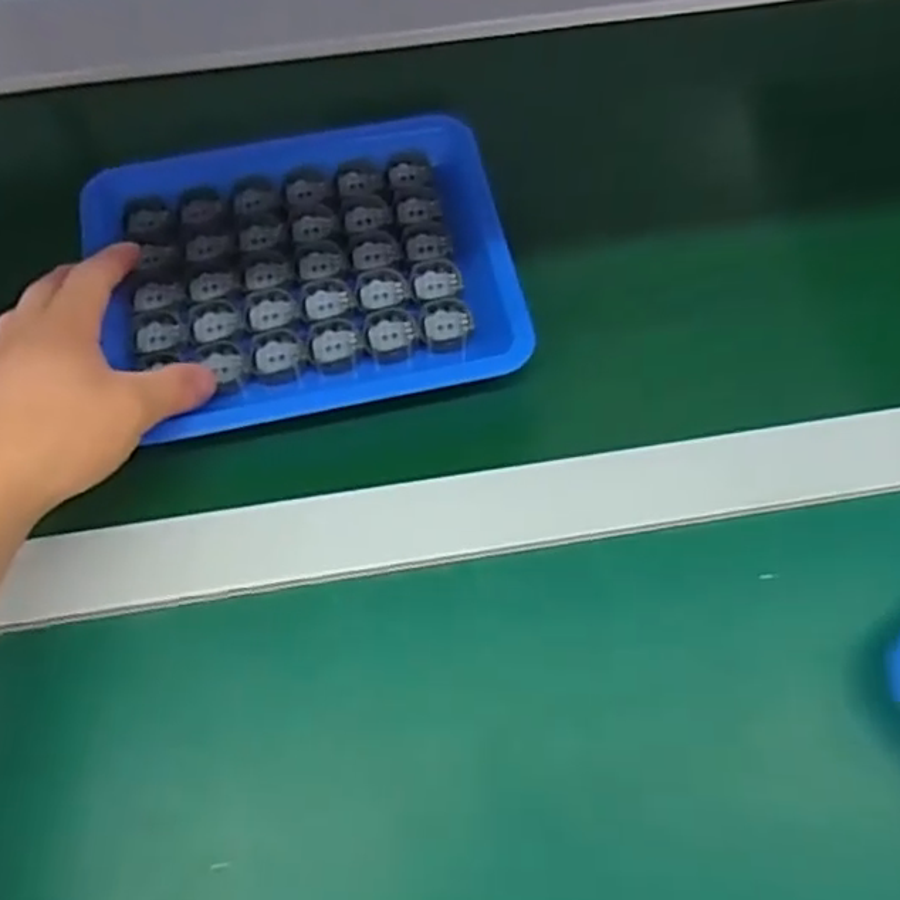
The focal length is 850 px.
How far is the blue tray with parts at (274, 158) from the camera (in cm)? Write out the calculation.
Opposite edges: (103, 329), (509, 246)
True size ≈ 22.0 cm
Size in the image = √((509 - 103)² + (329 - 246)²) = 414 px
Distance = focal length × true size / size in the image = 850 × 22.0 / 414 = 45.2 cm
